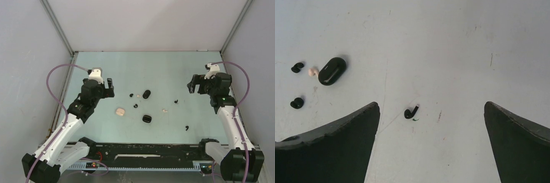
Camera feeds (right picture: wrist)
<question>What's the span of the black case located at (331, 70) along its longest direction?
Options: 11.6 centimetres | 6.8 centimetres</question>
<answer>6.8 centimetres</answer>
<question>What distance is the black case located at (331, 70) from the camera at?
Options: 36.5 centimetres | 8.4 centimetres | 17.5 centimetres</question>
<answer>36.5 centimetres</answer>
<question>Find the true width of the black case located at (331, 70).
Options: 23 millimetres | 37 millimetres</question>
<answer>37 millimetres</answer>
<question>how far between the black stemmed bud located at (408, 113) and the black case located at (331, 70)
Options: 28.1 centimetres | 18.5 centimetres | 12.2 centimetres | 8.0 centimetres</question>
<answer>18.5 centimetres</answer>
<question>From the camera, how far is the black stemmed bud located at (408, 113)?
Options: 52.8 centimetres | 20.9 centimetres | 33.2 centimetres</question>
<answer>33.2 centimetres</answer>
